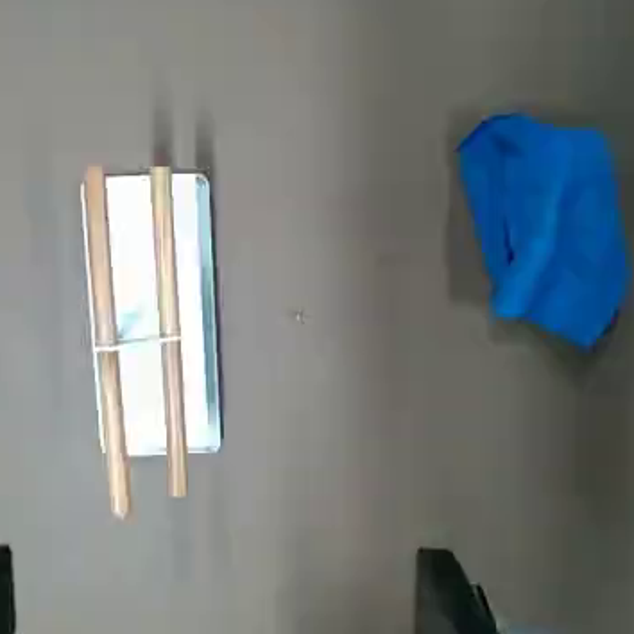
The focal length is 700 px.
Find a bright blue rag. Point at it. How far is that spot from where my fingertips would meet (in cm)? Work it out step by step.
Where the fingertips would meet: pixel (218, 559), depth ~ 15.6 cm
Bright blue rag: pixel (541, 188), depth ~ 57.1 cm
Forward = object depth - fingertip depth = 57.1 - 15.6 = 41.5 cm
Right of the fingertips ~ 24.4 cm
Down from the fingertips ~ -17.1 cm
Total distance = sqrt(forward**2 + right**2 + down**2) = sqrt(41.5**2 + 24.4**2 + (-17.1)**2) = 51.1 cm
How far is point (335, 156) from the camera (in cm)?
57.2
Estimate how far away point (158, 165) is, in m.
0.572
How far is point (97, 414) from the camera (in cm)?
60.7
